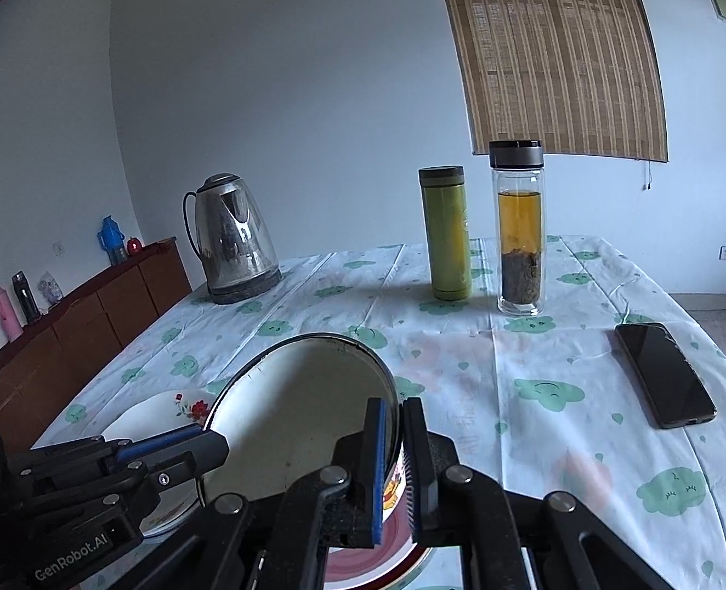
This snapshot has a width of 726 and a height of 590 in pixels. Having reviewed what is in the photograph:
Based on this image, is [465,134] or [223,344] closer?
[223,344]

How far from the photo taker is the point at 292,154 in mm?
1778

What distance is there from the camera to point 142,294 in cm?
197.3

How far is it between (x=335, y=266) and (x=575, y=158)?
149.9cm

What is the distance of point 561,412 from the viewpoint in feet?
0.79

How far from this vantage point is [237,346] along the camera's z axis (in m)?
0.46

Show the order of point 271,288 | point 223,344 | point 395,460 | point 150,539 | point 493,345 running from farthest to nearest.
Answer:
point 271,288 > point 223,344 > point 493,345 > point 150,539 > point 395,460

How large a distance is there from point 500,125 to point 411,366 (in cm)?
161.2

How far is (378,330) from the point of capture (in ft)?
1.40

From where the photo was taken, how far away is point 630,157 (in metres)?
1.27

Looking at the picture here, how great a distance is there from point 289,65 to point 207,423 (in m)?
1.97

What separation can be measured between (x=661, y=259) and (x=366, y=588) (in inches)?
86.67

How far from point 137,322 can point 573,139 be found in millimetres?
2846

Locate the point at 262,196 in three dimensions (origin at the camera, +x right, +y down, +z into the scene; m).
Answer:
(-0.615, -0.609, 1.942)

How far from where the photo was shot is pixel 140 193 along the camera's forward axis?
7.206ft

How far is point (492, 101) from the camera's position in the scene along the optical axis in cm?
142.9

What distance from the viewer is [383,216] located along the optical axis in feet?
5.94

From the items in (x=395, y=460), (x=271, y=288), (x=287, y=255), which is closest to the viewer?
(x=395, y=460)

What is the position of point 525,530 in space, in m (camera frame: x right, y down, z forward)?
(0.037, 0.055, 0.058)

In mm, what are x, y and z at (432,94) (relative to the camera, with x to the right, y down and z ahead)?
(327, -1024, 1460)

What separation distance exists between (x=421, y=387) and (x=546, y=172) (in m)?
1.63

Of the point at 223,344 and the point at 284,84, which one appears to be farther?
the point at 284,84
